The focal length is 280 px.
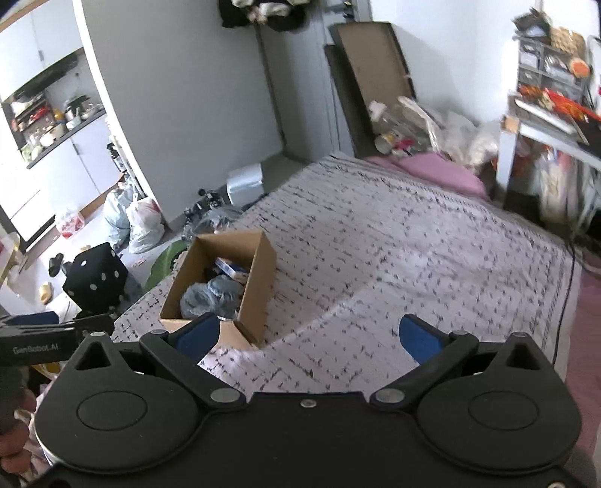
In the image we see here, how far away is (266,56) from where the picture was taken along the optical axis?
138.9 centimetres

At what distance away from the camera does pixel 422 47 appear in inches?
31.83

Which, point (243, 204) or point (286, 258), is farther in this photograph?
point (243, 204)

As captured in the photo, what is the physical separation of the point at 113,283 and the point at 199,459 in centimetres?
146.1

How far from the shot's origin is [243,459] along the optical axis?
0.124 ft

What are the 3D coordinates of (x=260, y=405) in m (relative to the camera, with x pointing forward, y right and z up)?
(0.053, -0.010, -0.034)

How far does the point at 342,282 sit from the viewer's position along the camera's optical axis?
0.51 metres

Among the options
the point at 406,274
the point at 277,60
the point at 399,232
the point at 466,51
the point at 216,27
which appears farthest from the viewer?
the point at 277,60

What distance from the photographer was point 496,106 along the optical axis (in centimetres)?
74.9

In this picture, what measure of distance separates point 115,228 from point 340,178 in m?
1.45

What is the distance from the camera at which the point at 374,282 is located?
49.6 centimetres

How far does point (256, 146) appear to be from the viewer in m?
1.70

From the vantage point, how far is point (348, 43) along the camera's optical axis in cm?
71.6

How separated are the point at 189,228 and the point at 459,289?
1245mm

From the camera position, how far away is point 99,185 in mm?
1958

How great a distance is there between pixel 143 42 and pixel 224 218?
3.391 feet

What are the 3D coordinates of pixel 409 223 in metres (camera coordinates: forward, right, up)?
(0.580, 0.217, 0.054)

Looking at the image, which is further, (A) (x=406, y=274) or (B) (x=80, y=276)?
(B) (x=80, y=276)

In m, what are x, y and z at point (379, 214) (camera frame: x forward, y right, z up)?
(0.614, 0.159, 0.075)

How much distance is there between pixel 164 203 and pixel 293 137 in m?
0.90

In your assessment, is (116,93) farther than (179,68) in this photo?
No

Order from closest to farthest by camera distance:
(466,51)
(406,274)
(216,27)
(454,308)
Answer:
(454,308)
(406,274)
(466,51)
(216,27)

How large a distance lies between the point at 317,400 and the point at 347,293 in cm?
44.2
